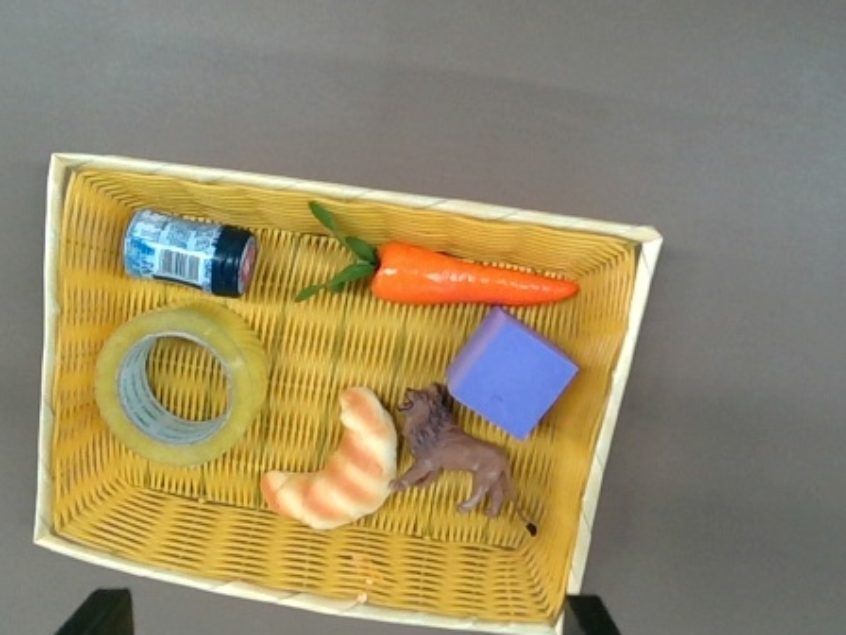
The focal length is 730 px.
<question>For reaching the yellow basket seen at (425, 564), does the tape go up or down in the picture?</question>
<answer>Down</answer>
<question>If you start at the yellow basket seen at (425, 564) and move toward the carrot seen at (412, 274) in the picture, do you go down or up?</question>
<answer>Up</answer>
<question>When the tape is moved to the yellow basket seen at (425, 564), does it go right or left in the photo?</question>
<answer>Right</answer>
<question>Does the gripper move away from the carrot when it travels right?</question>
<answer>No</answer>
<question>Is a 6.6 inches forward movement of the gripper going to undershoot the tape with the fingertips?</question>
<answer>Yes</answer>
